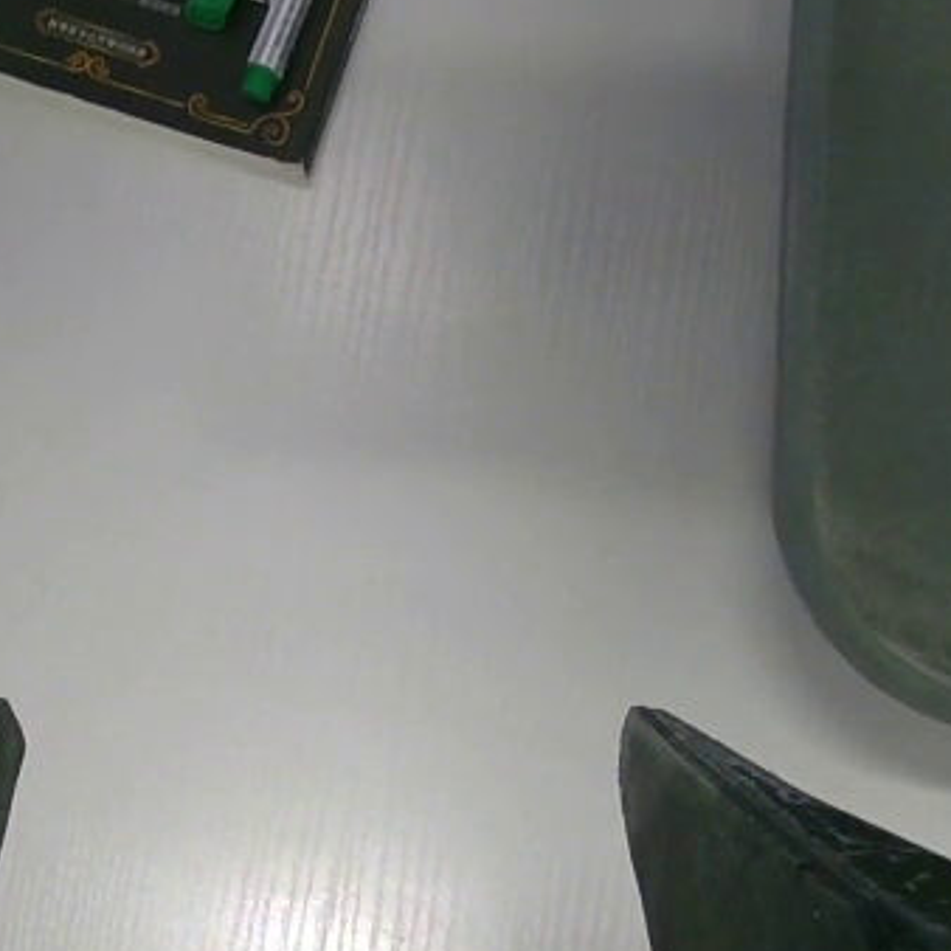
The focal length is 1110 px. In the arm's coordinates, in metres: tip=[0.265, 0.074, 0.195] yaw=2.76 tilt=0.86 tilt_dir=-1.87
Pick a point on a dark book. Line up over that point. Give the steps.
Dark book: at (57, 1)
Going straight down, the gripper lands at: (436, 646)
Error right in the image ~ -0.112 m
Error up in the image ~ 0.194 m
Image right, in the arm's axes = (cos(yaw), sin(yaw)) = (cos(2.76), sin(2.76)) = (-0.928, 0.372)
Image up, in the arm's axes = (-sin(yaw), cos(yaw)) = (-0.372, -0.928)
Move = error right * image right + error up * image up = -0.112 * (-0.928, 0.372) + 0.194 * (-0.372, -0.928) = (0.032, -0.222) m
New position = tip + move = (0.265, 0.074) + (0.032, -0.222) = (0.297, -0.148) m
Distance to move = sqrt(0.032**2 + (-0.222)**2) = 0.224 m
Lined up before the move (within 0.02 m)? 0.224 >= 0.02, so no
